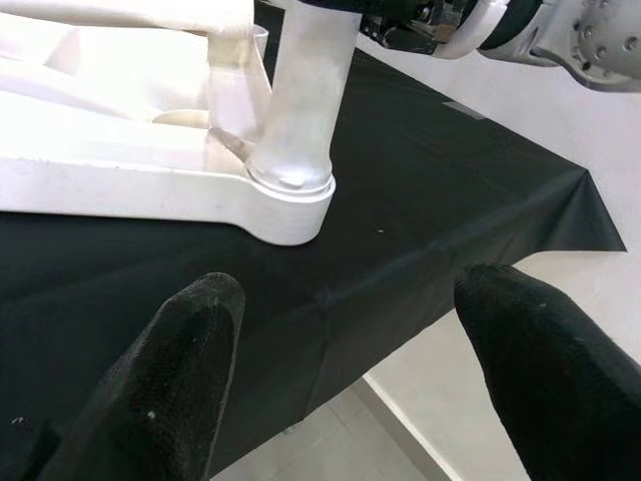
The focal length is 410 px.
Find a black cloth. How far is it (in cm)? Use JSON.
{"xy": [564, 386], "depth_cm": 6.4}
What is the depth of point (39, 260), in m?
0.209
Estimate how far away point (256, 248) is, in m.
0.253
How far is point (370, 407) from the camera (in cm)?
93.8
